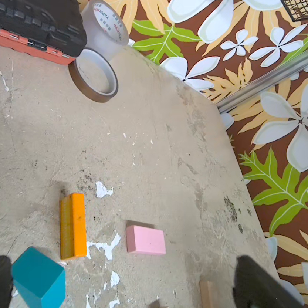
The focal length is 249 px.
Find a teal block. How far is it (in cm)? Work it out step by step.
Position in the image: (39, 282)
Edges: (23, 253), (59, 307)
Span in the image = √((59 − 23)² + (307 − 253)²) = 65 px
Actual span ≈ 5.7 cm
Distance = focal length × actual span / span in the image = 249 × 5.7 / 65 = 21.8 cm
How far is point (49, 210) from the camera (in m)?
0.266
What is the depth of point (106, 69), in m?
0.442
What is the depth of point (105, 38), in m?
0.421
